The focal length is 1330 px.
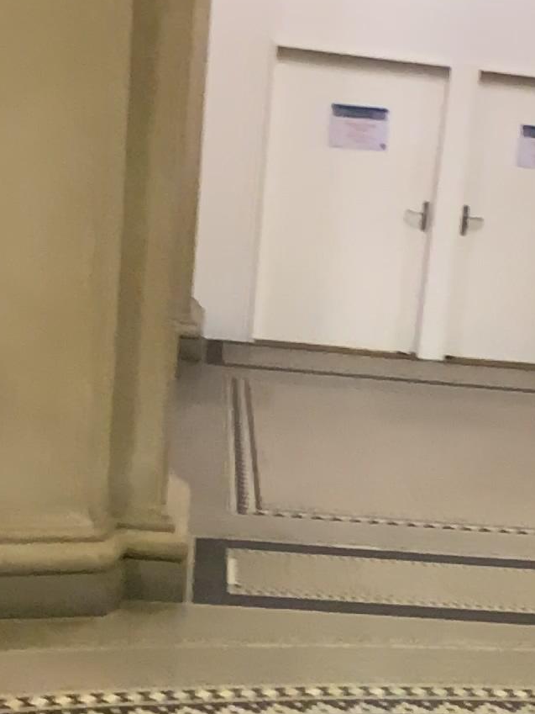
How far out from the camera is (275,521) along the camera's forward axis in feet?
16.2

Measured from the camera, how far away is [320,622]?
419cm

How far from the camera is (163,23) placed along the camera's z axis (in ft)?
13.1

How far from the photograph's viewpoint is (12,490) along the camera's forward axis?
407cm

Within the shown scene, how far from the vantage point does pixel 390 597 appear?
4448mm

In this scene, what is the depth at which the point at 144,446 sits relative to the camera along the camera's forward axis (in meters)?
4.36

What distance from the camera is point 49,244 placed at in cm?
397

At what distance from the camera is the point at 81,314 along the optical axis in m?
4.07
